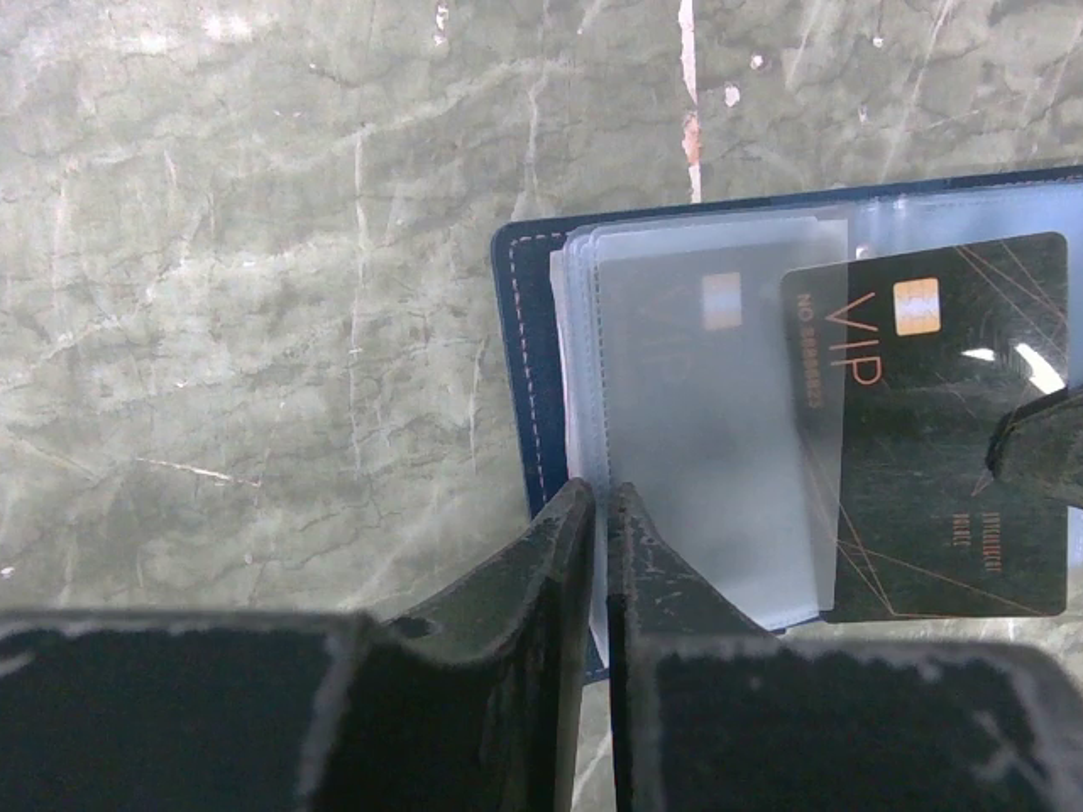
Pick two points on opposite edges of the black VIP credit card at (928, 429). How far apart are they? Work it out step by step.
Actual size ≈ 8.2 cm
Edges: (923, 253), (935, 616)
Apparent size = sqrt((935 - 923)^2 + (616 - 253)^2) = 363 px
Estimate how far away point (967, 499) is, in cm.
15.8
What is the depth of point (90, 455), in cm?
13.4
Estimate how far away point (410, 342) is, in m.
0.14
